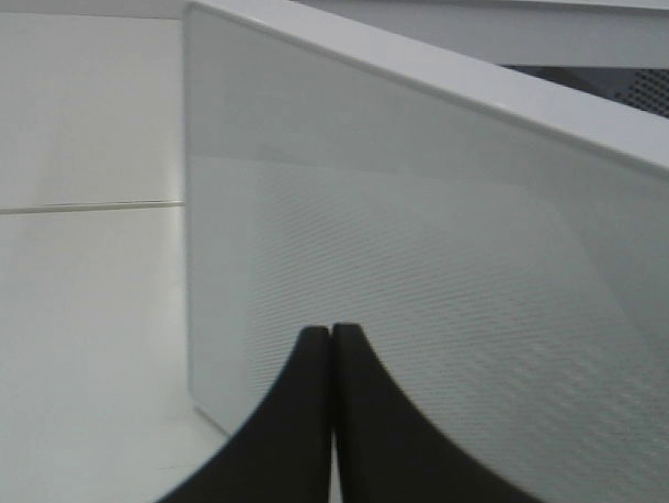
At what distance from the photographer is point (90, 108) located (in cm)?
56.0

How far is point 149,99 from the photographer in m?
0.59

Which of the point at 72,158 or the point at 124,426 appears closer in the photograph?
the point at 124,426

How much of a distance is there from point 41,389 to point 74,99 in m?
0.36

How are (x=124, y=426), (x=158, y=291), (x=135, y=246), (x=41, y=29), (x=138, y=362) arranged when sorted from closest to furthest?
(x=124, y=426), (x=138, y=362), (x=158, y=291), (x=135, y=246), (x=41, y=29)

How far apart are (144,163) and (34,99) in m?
0.18

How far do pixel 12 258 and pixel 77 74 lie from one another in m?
0.31

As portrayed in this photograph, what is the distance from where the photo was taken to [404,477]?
0.07m

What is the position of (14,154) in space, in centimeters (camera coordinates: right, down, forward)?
(-28.5, -8.7, 48.3)

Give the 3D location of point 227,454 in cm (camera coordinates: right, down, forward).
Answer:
(-1.4, 2.7, 7.4)

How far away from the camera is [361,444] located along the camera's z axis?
7.5 cm

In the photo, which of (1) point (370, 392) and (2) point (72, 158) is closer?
(1) point (370, 392)

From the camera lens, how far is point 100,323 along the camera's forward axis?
1.174 feet

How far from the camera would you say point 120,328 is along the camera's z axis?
355 millimetres

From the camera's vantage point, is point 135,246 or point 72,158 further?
point 72,158

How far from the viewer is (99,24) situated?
745mm

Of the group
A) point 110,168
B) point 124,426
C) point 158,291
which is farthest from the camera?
point 110,168

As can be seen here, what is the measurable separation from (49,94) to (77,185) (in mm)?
178

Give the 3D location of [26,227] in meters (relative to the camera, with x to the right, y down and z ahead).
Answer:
(-0.237, -0.018, 0.419)

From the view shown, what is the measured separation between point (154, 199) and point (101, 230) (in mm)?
51

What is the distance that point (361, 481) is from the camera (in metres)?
0.07

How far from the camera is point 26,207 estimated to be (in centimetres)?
43.5
